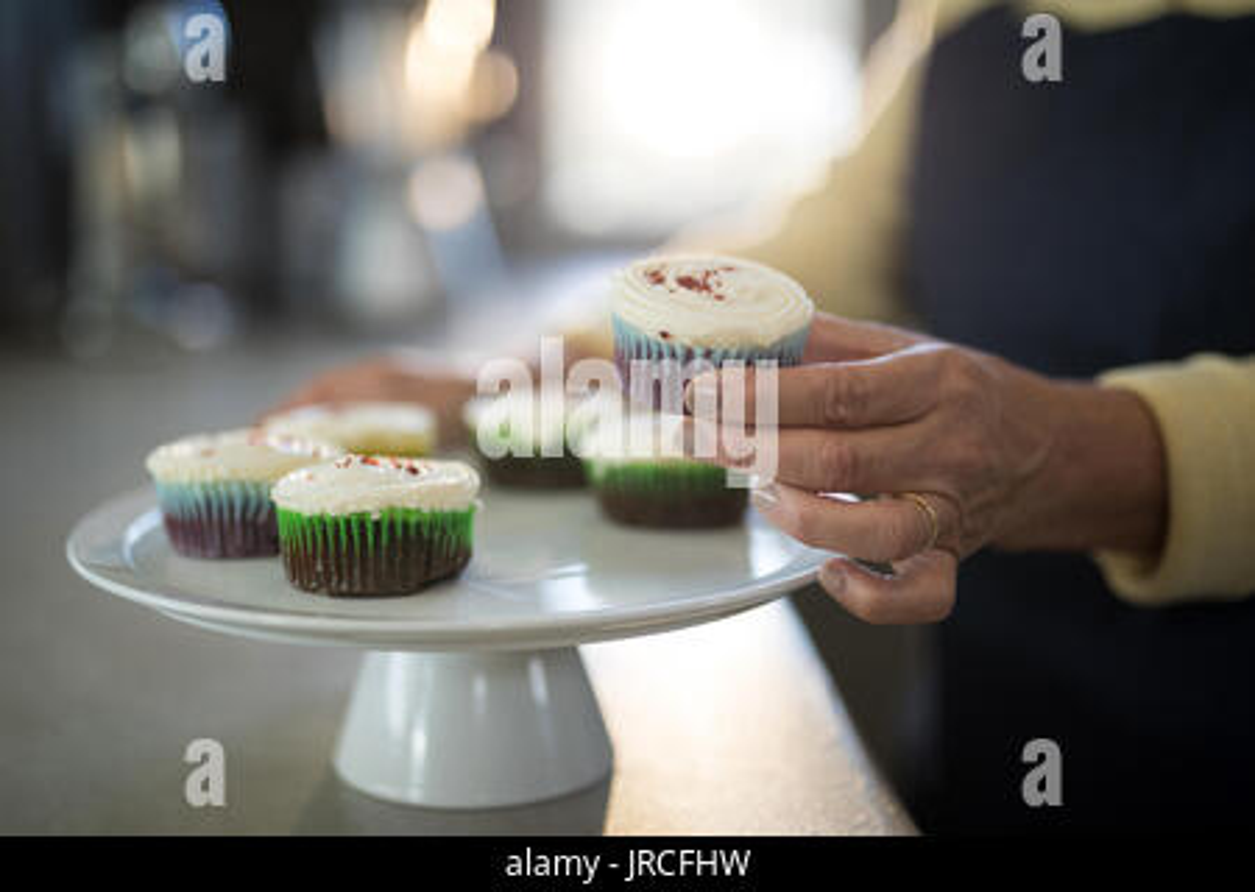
How far into the scene is the cupcake at pixel (x=375, y=525), counting from the camera, in mm? Number only.
=> 650
Along the viewing direction, how far away is the white frosting swirl at pixel (x=377, y=486), in mm? Number only.
=> 663
Of the cupcake with red sprinkles at pixel (x=701, y=321) and the spot at (x=1103, y=531), which one is farther from the camera?
=> spot at (x=1103, y=531)
depth of the blue paper cupcake liner at pixel (x=687, y=363)
Report lengths in mm. Number only.
=> 637
What's the z-distance of the spot at (x=860, y=433) from the camera, in mm? Number only.
=> 610
How far away from the viewer does the spot at (x=291, y=767) sit, in mm? Number only.
=> 646
What's the z-distance of the spot at (x=882, y=469) from the camera, in mm? Number only.
=> 617
In three-dimensional space, how far apart are the cupcake with red sprinkles at pixel (x=701, y=321) and the cupcake at pixel (x=375, y=525), in mm? Number only.
=> 137
